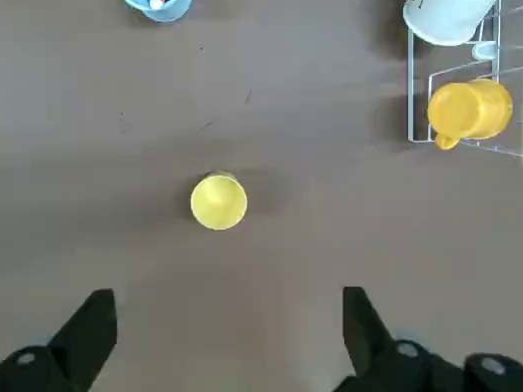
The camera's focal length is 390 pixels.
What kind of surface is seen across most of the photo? A plain grey-brown surface
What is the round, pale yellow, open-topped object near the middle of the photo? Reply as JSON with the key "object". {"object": "cup"}
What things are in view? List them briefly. Yellow cup, yellow mug, white container, wire rack, blue container, black gripper fingers
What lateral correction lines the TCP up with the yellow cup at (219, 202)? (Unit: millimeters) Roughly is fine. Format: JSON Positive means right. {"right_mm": -43}
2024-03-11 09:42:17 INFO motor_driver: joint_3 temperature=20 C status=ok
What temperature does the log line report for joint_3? The log line reports a temperature of 20 C for joint_3.
